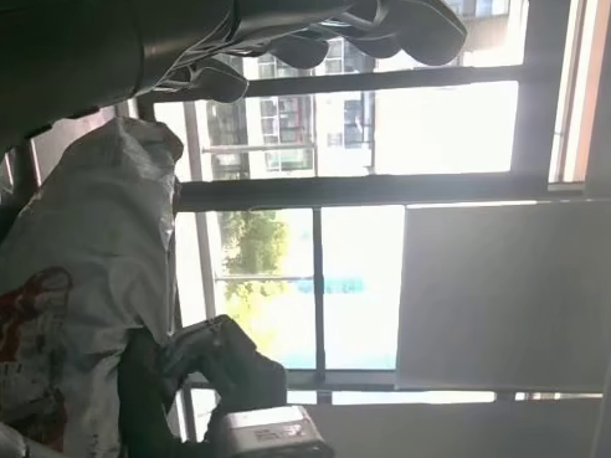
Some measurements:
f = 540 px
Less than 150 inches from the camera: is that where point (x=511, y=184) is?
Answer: yes
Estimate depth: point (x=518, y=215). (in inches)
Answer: about 112.9 inches
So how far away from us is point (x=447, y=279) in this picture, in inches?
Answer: about 116.9 inches
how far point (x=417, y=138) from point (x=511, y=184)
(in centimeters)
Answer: about 51.4 centimeters
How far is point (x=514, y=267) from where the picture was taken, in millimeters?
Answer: about 2930 millimeters
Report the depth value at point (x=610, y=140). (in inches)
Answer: about 108.1 inches
